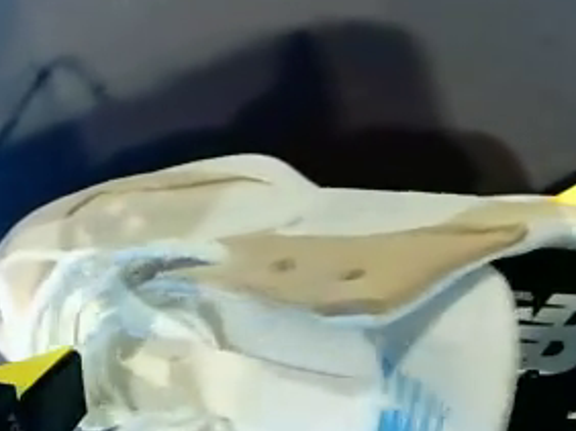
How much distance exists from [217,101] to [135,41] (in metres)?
0.06

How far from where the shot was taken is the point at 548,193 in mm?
160

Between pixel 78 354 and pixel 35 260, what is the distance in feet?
0.18

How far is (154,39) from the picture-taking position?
195mm

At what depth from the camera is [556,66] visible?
0.16 metres

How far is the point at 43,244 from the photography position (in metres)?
0.13

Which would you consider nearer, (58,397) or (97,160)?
(58,397)

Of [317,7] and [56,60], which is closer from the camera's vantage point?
[317,7]

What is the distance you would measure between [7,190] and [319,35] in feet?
0.65

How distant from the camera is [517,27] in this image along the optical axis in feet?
0.52

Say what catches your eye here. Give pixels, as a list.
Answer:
- shoe (207, 307)

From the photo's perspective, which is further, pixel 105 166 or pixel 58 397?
pixel 105 166

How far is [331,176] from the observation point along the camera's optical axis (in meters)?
0.18

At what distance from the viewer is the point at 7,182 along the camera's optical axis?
21.9 centimetres

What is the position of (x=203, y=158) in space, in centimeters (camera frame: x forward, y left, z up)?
(19.2, 3.8, 2.6)

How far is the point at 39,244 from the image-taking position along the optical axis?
13.3 centimetres

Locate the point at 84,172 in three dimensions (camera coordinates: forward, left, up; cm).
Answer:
(20.5, 10.5, 2.2)

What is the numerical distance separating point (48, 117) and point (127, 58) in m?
0.06
